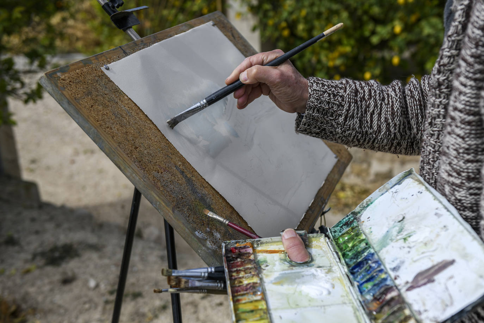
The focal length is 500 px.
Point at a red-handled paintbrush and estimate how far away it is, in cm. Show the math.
Pixel: (231, 224)
Edge pixels: (203, 210), (258, 238)
Size in the image = √((258 - 203)² + (238 - 210)²) = 62 px
Physical size ≈ 8.3 cm
Depth = focal length · physical size / size in the image = 500 · 8.3 / 62 = 66.9 cm
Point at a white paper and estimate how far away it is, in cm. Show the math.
Pixel: (226, 131)
Edge pixels: (147, 48), (305, 208)
Size in the image = √((305 - 147)² + (208 - 48)²) = 225 px
Physical size ≈ 35.0 cm
Depth = focal length · physical size / size in the image = 500 · 35.0 / 225 = 77.8 cm
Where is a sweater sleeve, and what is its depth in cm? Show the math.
Pixel: (366, 114)
Edge pixels: (298, 114), (423, 117)
Size in the image = √((423 - 298)² + (117 - 114)²) = 125 px
Physical size ≈ 18.3 cm
Depth = focal length · physical size / size in the image = 500 · 18.3 / 125 = 73.2 cm
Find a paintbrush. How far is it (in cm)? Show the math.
Pixel: (239, 84)
Edge pixels: (168, 123), (342, 24)
Size in the image = √((342 - 168)² + (123 - 24)²) = 200 px
Physical size ≈ 28.8 cm
Depth = focal length · physical size / size in the image = 500 · 28.8 / 200 = 72.0 cm
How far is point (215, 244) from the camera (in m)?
0.660
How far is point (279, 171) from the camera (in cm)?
80.5
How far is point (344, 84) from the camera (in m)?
0.730
